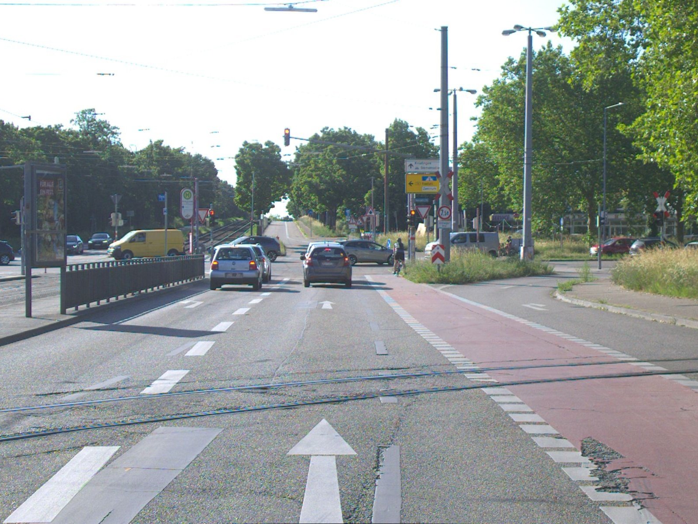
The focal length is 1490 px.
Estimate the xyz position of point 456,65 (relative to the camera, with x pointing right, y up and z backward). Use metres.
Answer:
(4.39, 8.00, -61.30)

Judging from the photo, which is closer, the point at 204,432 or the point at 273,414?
the point at 204,432

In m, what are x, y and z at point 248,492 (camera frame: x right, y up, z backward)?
(-0.59, -1.36, -8.88)

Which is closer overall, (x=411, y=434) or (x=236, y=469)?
(x=236, y=469)

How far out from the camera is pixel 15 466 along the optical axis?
9.84 m

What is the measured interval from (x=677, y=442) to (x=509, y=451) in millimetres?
1427

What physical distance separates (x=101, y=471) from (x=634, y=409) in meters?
5.43

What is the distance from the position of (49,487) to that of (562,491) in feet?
10.1

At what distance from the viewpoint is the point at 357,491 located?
9.02 meters

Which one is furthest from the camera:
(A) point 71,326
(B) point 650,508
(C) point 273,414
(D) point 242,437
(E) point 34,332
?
(A) point 71,326

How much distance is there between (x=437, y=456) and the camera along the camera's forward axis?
10249mm

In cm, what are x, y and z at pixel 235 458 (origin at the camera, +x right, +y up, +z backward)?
(-78, -134, -1024)

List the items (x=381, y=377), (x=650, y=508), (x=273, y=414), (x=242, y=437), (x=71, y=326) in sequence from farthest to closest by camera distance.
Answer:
(x=71, y=326)
(x=381, y=377)
(x=273, y=414)
(x=242, y=437)
(x=650, y=508)

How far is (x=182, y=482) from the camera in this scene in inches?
367

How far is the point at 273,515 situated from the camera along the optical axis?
318 inches

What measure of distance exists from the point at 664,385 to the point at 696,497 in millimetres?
6609

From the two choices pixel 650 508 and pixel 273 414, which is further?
pixel 273 414

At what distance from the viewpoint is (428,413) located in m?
12.8

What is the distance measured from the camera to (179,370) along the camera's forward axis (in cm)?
1713

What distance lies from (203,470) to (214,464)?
32 cm

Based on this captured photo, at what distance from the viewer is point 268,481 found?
929cm

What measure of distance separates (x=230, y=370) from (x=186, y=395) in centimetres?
275

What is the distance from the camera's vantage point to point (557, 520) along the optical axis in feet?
26.7
